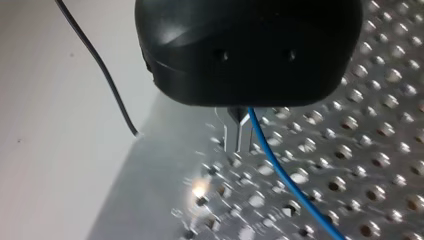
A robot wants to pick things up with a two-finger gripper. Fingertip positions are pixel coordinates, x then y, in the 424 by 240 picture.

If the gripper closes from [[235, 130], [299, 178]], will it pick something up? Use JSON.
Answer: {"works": true}

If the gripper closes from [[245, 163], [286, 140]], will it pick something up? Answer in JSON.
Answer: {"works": true}

